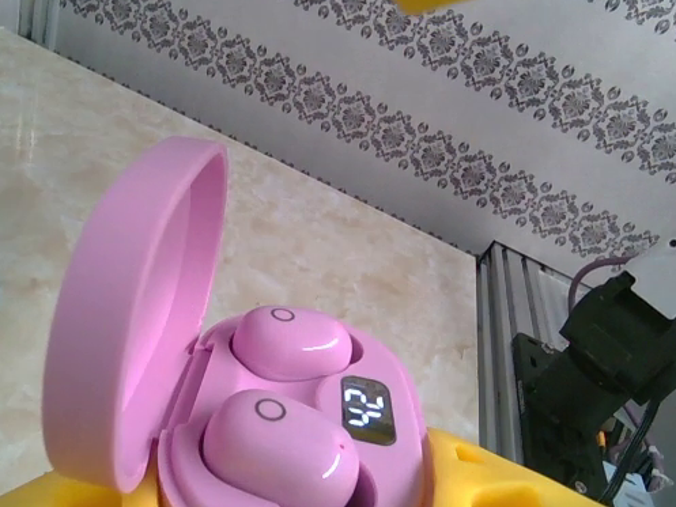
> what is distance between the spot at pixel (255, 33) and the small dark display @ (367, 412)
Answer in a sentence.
A string stretched from the spot at pixel (255, 33) to the small dark display @ (367, 412) would measure 70.8 cm.
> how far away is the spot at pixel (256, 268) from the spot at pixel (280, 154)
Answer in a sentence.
A string stretched from the spot at pixel (280, 154) to the spot at pixel (256, 268) would measure 32.2 cm.
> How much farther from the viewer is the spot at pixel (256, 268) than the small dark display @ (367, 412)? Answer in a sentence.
In this image, the spot at pixel (256, 268) is behind the small dark display @ (367, 412) by roughly 41.3 cm.
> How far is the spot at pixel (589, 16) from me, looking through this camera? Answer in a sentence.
The distance between the lens and the spot at pixel (589, 16) is 62.8 cm.
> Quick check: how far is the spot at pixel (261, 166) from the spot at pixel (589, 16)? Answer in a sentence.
From the spot at pixel (261, 166) to the spot at pixel (589, 16) it is 41.0 cm.
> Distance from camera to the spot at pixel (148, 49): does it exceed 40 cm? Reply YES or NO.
YES
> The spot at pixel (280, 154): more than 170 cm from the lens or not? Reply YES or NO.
NO
